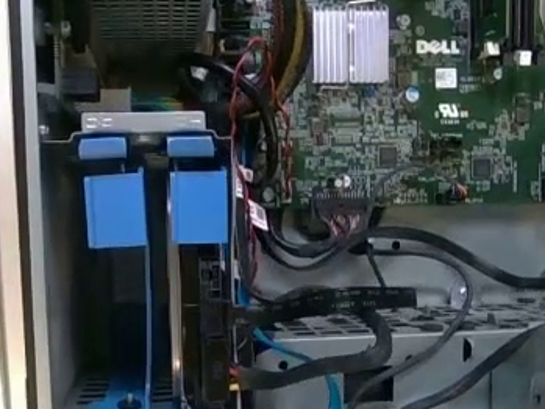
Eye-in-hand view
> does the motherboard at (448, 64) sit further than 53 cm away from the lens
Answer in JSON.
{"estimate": false}
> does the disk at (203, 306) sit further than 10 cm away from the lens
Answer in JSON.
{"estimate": true}
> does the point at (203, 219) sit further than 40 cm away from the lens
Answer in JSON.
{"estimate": false}
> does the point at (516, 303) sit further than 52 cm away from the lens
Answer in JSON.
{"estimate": false}
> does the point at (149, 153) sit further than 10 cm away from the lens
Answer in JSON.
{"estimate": true}
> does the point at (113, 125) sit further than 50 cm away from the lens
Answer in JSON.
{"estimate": false}
